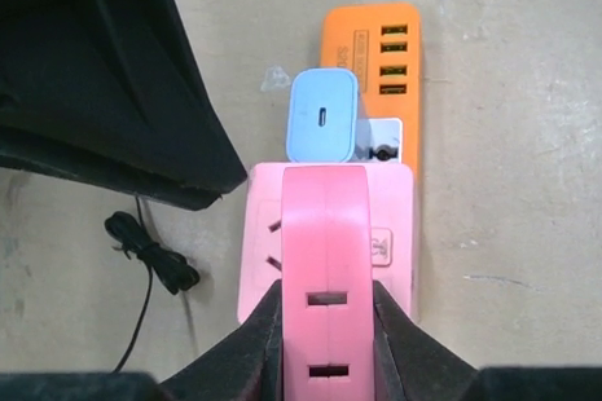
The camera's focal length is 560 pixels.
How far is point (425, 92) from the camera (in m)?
0.295
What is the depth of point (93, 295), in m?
0.299
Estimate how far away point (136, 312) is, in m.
0.293
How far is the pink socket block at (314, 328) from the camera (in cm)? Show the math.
Real size ≈ 1.6 cm
Edge pixels: (282, 329), (372, 327)
Size in pixels = √((372 − 282)² + (329 − 327)²) = 90 px
Depth = focal length × real size / size in pixels = 560 × 1.6 / 90 = 10.0 cm
